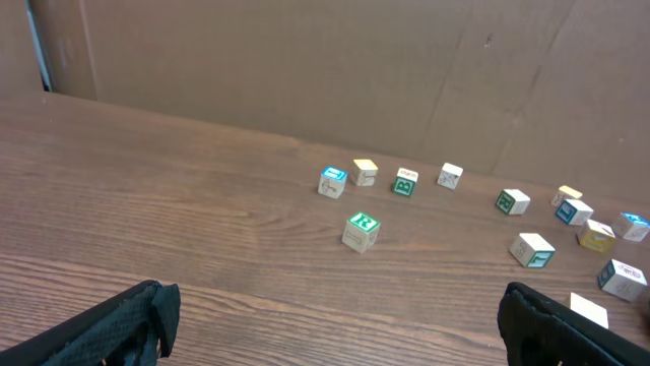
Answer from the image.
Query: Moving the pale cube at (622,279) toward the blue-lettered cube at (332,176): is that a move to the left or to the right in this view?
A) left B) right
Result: A) left
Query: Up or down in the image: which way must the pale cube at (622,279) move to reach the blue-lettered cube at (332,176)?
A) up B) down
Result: A) up
